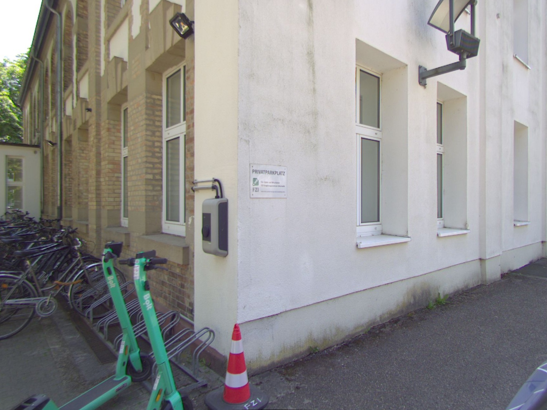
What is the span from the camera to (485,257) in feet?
20.3

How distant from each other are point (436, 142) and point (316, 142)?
3510 millimetres

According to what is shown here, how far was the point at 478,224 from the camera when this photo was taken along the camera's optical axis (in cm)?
603

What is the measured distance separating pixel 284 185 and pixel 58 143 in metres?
10.1

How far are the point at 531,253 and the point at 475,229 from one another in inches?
147

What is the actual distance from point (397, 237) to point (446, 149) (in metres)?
2.80

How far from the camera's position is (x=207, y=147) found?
323 centimetres

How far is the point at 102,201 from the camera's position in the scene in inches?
267

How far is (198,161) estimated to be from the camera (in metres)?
3.36

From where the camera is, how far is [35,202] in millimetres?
14395

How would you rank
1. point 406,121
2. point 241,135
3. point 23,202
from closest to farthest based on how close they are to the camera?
point 241,135, point 406,121, point 23,202

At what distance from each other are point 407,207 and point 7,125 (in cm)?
3168

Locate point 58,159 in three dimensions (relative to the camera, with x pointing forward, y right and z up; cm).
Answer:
(1049, -662, 136)

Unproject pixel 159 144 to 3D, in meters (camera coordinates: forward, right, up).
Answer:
(4.97, -1.68, 0.85)

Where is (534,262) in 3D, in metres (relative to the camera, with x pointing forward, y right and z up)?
(8.27, 6.37, -1.36)

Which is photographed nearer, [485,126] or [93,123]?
[485,126]

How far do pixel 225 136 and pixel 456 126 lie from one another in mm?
4812

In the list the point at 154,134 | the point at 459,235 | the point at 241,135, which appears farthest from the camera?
the point at 459,235

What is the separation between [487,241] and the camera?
618 cm

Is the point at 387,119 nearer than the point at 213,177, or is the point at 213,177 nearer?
the point at 213,177

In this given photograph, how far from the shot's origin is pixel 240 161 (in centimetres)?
281

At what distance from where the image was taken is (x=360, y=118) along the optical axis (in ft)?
14.9

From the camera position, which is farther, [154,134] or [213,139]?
[154,134]
